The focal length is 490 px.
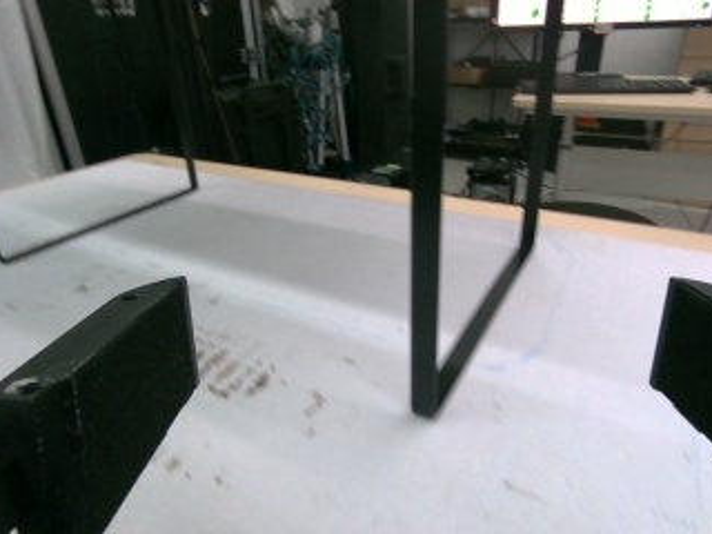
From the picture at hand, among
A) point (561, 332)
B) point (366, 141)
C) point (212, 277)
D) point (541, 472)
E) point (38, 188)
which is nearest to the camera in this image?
point (541, 472)

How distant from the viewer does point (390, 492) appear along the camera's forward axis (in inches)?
7.36

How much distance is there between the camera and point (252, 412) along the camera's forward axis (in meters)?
0.229

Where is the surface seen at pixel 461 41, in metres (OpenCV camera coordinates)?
(0.682, -1.454, 3.068)

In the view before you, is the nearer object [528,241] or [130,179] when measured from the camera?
[528,241]

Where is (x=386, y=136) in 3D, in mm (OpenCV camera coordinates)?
(158, -676, 2503)

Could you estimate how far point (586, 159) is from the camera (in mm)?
1575

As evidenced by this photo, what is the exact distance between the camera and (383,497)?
7.29 inches

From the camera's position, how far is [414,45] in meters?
0.152

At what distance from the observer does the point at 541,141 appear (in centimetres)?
33.1

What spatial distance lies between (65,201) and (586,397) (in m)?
0.529

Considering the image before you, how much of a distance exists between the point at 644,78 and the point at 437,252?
1.600 m

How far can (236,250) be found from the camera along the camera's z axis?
1.277 feet

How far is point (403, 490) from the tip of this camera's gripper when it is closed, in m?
0.111

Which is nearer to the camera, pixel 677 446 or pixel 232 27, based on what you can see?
pixel 677 446

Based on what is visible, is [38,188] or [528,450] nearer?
[528,450]

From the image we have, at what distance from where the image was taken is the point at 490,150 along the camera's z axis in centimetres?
288.8

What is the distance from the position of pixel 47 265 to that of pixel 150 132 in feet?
5.699

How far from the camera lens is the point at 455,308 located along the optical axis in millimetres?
300

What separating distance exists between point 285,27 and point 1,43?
1.357 meters

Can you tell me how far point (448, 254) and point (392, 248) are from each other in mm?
44

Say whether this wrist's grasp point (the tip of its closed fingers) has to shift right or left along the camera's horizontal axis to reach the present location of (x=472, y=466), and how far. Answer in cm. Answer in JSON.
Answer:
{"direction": "right", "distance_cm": 3.4}

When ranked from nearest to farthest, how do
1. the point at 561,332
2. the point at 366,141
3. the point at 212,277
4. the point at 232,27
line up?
1. the point at 561,332
2. the point at 212,277
3. the point at 232,27
4. the point at 366,141

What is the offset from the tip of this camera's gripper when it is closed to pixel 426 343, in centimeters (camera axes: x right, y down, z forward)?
(1.5, 2.5, 8.6)

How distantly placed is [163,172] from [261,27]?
220.1 centimetres

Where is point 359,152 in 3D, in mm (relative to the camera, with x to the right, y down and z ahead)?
(21, -612, 2584)

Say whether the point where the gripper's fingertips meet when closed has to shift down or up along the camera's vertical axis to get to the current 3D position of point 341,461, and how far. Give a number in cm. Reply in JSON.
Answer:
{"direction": "down", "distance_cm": 7.5}
